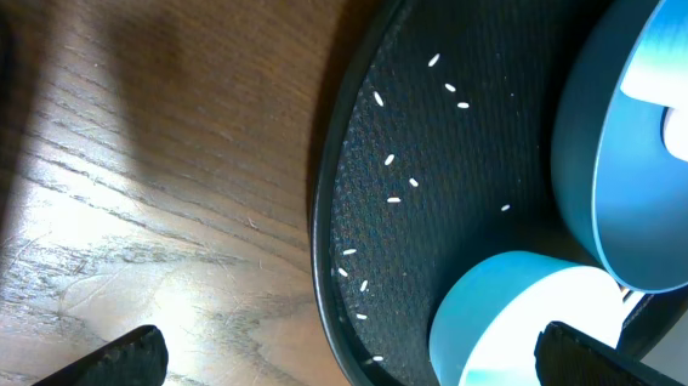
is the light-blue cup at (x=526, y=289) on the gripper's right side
yes
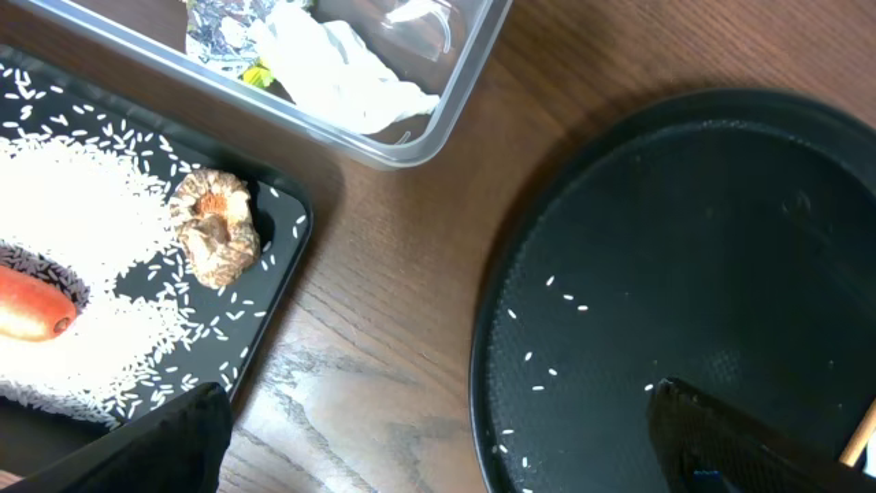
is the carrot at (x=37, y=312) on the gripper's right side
no
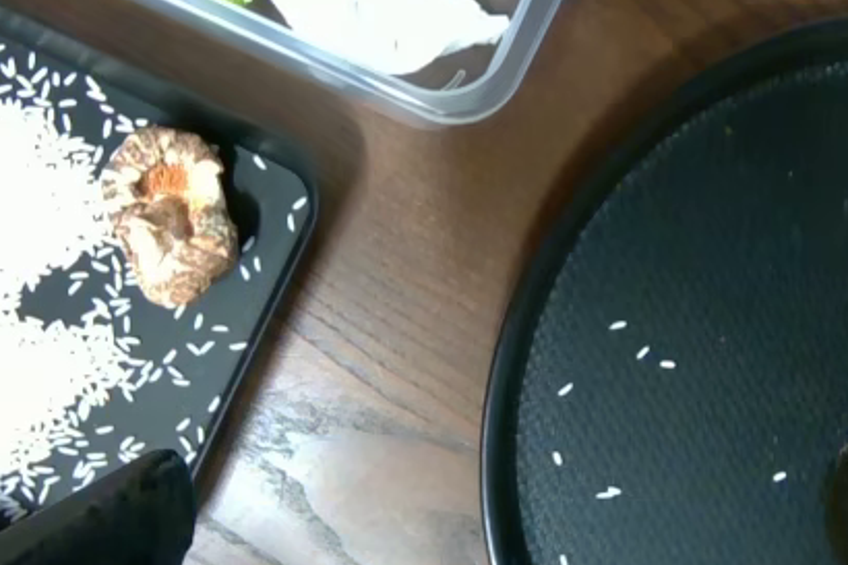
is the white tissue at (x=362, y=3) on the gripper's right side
no
